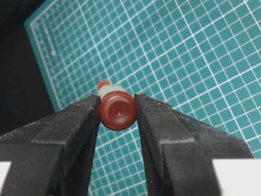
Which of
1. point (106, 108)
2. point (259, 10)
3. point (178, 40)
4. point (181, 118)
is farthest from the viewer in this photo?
point (178, 40)

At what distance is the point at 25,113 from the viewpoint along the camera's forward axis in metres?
0.410

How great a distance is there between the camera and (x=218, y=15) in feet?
0.873

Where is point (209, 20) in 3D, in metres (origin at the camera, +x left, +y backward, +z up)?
(-0.067, -0.271, 0.065)

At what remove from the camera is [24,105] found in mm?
412

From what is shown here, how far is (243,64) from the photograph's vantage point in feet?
0.839

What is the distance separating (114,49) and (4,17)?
0.182 metres

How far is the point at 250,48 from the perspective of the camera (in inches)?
9.94

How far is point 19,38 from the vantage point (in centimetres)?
41.5

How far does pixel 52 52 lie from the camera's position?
0.380 m

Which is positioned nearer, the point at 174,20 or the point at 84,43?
the point at 174,20

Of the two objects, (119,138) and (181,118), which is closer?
(181,118)

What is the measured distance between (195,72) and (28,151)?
0.218 meters

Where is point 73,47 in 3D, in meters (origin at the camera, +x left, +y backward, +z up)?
(0.064, -0.360, 0.057)

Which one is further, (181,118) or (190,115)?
(190,115)

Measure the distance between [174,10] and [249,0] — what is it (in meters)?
0.065

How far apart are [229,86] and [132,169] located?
0.126m

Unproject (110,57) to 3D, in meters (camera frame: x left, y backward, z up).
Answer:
(0.021, -0.331, 0.042)

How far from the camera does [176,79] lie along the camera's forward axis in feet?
0.947

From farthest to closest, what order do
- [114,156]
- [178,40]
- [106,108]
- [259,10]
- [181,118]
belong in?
[114,156], [178,40], [259,10], [106,108], [181,118]

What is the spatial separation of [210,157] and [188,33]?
0.718 feet

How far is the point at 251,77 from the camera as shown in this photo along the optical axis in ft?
0.827
